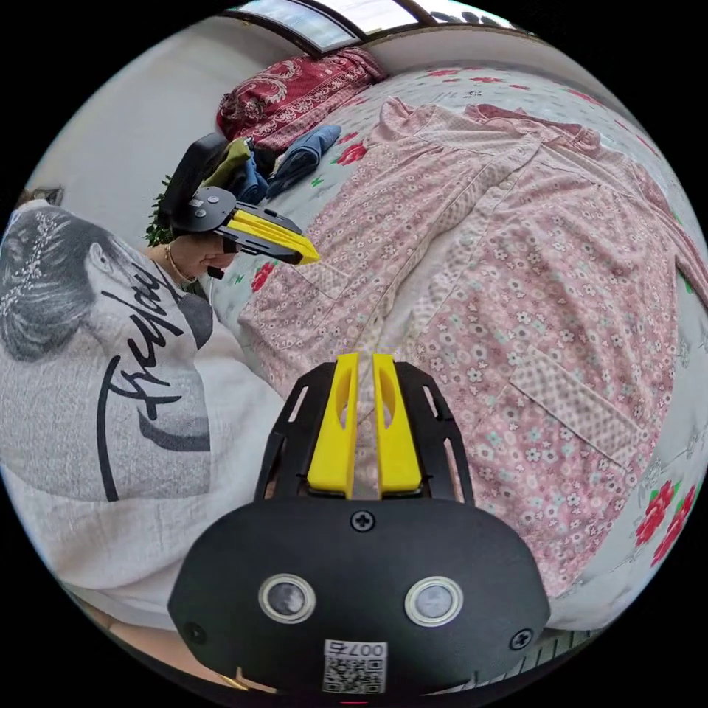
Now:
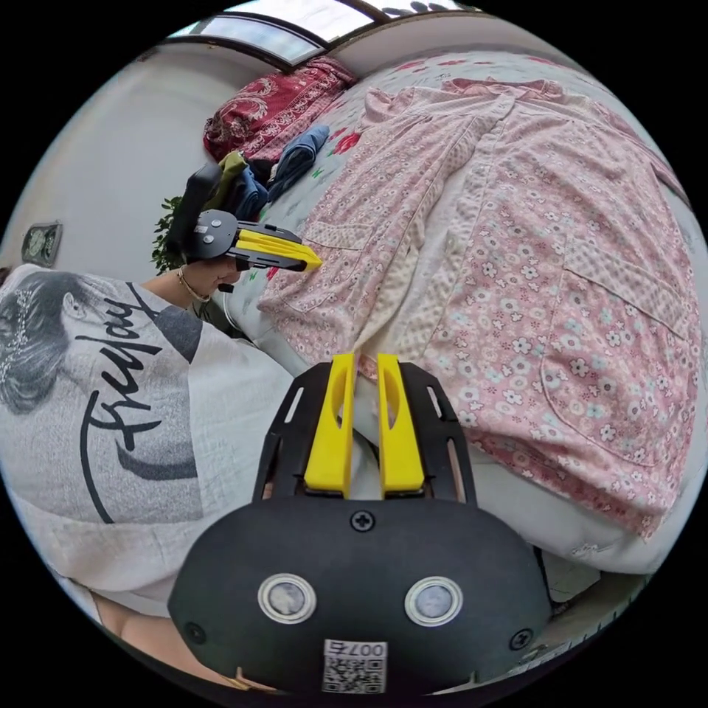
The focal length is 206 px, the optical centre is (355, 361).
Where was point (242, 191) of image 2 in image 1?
[241, 182]
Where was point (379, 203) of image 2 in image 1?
[362, 249]
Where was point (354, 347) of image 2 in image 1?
hidden
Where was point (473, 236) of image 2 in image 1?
[430, 323]
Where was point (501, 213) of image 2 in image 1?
[468, 306]
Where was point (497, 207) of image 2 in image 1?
[466, 299]
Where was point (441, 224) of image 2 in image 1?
[410, 296]
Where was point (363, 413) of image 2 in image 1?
hidden
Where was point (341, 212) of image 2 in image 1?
[327, 244]
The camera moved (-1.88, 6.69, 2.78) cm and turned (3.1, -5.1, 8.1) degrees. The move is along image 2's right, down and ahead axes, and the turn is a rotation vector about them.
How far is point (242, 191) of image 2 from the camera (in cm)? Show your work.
In image 1: (241, 182)
Lens distortion: too large to triangulate
Estimated depth: about 45.4 cm
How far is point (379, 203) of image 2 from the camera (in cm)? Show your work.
In image 1: (362, 249)
Lens distortion: too large to triangulate
Estimated depth: about 20.6 cm
